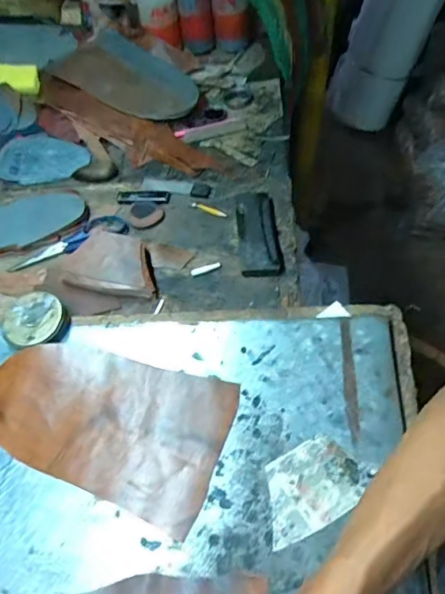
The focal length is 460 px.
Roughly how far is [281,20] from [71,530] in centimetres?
92.7

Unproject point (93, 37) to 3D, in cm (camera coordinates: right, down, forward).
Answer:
(-26.6, -53.3, 94.3)

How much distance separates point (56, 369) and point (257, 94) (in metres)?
0.645

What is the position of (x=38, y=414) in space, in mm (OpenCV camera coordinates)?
(-207, 133, 517)

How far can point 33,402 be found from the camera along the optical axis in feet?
1.718

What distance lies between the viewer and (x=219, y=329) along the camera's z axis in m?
0.549

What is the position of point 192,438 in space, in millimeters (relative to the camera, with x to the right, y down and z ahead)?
(-31, 149, 486)

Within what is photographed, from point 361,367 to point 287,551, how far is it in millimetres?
197

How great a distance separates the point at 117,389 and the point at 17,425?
11.5 centimetres

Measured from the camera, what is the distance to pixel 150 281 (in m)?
0.614

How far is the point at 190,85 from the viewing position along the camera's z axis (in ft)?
2.792

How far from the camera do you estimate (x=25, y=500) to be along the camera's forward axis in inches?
18.55

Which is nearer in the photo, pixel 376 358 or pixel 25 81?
pixel 376 358

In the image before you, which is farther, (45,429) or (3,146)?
(3,146)

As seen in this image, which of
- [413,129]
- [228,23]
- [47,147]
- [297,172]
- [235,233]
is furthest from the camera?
[413,129]

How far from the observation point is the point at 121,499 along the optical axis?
0.462 meters

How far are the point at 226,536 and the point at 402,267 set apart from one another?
1499 millimetres

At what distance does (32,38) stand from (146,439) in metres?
0.855

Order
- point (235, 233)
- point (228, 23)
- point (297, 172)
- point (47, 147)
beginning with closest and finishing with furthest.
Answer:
point (235, 233) < point (47, 147) < point (228, 23) < point (297, 172)

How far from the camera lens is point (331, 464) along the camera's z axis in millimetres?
450

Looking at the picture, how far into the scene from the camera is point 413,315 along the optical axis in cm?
157.3

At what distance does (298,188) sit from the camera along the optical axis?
167.9cm

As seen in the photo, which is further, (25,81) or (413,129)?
(413,129)
